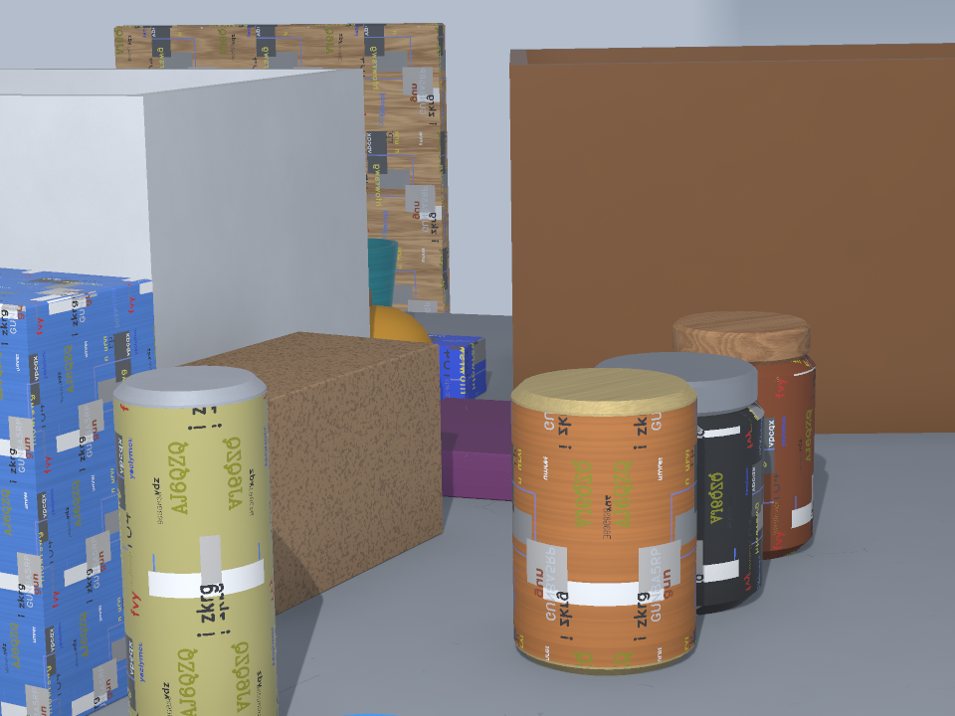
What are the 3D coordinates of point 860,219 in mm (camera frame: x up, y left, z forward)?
(81, -223, 1143)

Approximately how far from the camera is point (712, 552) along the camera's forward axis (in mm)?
830

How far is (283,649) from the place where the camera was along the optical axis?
805mm

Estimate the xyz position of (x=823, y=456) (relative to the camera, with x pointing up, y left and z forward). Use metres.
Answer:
(-0.056, -0.196, 1.112)

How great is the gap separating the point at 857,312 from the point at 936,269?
5.2cm

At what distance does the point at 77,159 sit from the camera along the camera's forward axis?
890mm

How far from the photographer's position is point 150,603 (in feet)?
2.212

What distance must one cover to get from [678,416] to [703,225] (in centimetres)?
40.5

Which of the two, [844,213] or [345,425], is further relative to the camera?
[844,213]

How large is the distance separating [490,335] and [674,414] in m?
0.756

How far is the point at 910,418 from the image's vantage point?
116.5cm

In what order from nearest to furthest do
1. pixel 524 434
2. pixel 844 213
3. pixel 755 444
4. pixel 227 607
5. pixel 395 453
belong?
pixel 227 607, pixel 524 434, pixel 755 444, pixel 395 453, pixel 844 213

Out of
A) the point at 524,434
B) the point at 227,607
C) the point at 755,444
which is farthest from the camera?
the point at 755,444

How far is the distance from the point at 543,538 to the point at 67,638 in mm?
185

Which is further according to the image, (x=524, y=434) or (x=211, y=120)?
(x=211, y=120)

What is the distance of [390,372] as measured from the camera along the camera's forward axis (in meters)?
0.914

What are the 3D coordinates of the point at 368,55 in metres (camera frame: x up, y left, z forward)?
(0.528, 0.190, 3.423)

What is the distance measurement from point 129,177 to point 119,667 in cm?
24.2

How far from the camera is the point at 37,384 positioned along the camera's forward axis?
0.696m

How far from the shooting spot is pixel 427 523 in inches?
37.61

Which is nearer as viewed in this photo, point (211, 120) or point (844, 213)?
point (211, 120)

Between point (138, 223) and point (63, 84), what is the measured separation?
31.3cm

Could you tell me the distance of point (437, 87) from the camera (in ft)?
11.141
